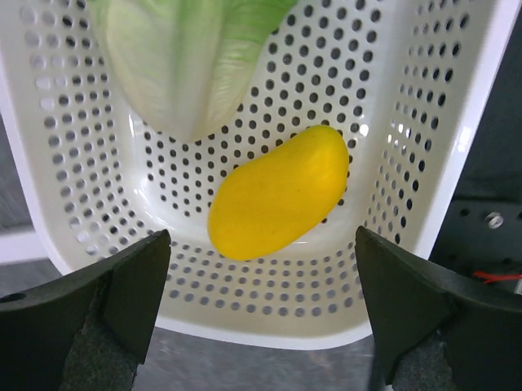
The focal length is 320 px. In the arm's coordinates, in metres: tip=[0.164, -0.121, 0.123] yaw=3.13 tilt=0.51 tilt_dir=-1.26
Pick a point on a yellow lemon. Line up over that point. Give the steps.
Yellow lemon: at (279, 192)
Where the gripper would land: (279, 190)
Offset right in the picture ≈ 0.000 m
Offset up in the picture ≈ -0.001 m
Picture right, in the arm's axes = (cos(yaw), sin(yaw)) = (cos(3.13), sin(3.13)) = (-1.000, 0.012)
Picture up, in the arm's axes = (-sin(yaw), cos(yaw)) = (-0.012, -1.000)
Move = offset right * picture right + offset up * picture up = 0.000 * (-1.000, 0.012) + (-0.001) * (-0.012, -1.000) = (0.000, 0.001) m
New position = tip + move = (0.164, -0.121) + (0.000, 0.001) = (0.164, -0.120) m
Distance to move = sqrt(0.000^2 + 0.001^2) = 0.001 m
Lined up already (within 0.02 m)? 0.001 < 0.02, so yes
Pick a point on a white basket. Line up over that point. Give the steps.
White basket: at (461, 124)
Where the gripper would land: (279, 190)
Offset right in the picture ≈ 0.085 m
Offset up in the picture ≈ 0.050 m
Picture right, in the arm's axes = (cos(yaw), sin(yaw)) = (cos(3.13), sin(3.13)) = (-1.000, 0.012)
Picture up, in the arm's axes = (-sin(yaw), cos(yaw)) = (-0.012, -1.000)
Move = offset right * picture right + offset up * picture up = 0.085 * (-1.000, 0.012) + 0.050 * (-0.012, -1.000) = (-0.086, -0.049) m
New position = tip + move = (0.164, -0.121) + (-0.086, -0.049) = (0.078, -0.170) m
Distance to move = sqrt((-0.086)^2 + (-0.049)^2) = 0.099 m
Lined up already (within 0.02 m)? 0.099 >= 0.02, so no
